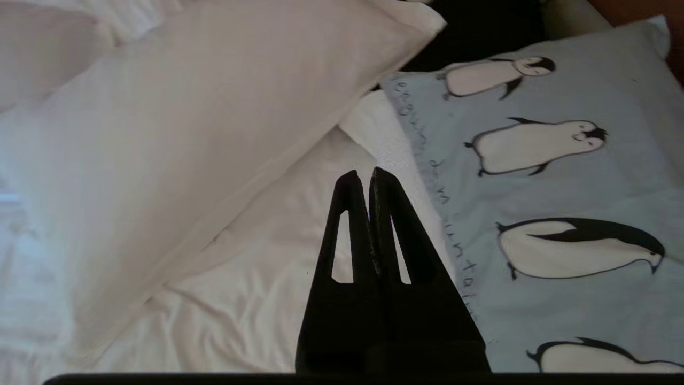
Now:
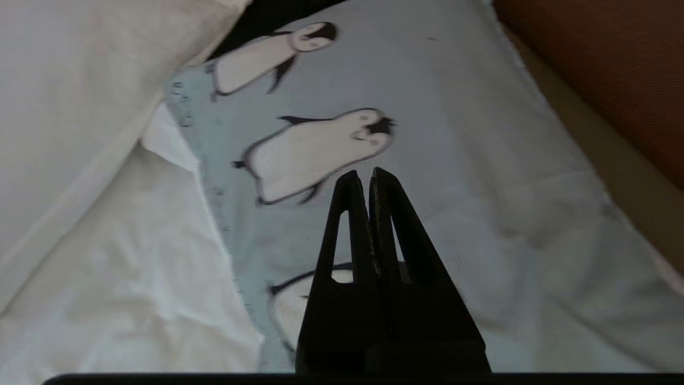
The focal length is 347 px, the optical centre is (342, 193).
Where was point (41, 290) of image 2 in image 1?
[252, 217]
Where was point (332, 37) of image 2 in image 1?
[551, 68]
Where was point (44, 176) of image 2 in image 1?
[281, 133]
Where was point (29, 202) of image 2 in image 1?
[267, 150]
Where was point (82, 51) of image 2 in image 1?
[328, 49]
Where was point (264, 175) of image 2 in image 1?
[488, 155]
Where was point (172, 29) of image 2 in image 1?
[385, 43]
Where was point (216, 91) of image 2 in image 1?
[449, 93]
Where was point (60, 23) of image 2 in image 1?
[318, 28]
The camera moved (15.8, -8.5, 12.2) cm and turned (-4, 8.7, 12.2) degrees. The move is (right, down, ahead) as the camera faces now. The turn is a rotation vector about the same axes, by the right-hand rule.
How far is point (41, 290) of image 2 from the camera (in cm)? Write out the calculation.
Match in image 1: (252, 217)
Lens distortion: small
Without the rotation = (252, 217) rotated by (4, -8.7, -12.2) degrees = (199, 219)
Parallax in x = 199 - 41 = 158 px
Pixels from centre = 199 - 342 = -143 px
Depth = (focal length × move right - pixels from centre × move ahead) / parallax = (347 × 15.8 - (-143) × 12.2) / 158 = (5482.6 - (-1744.6)) / 158 = 7227.2 / 158 = 45.7 cm
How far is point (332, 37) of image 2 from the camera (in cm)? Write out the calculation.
Match in image 1: (551, 68)
Lens distortion: small
Without the rotation = (551, 68) rotated by (4, -8.7, -12.2) degrees = (459, 15)
Parallax in x = 459 - 332 = 127 px
Pixels from centre = 459 - 342 = 117 px
Depth = (focal length × move right - pixels from centre × move ahead) / parallax = (347 × 15.8 - 117 × 12.2) / 127 = (5482.6 - 1427.4) / 127 = 4055.2 / 127 = 31.9 cm
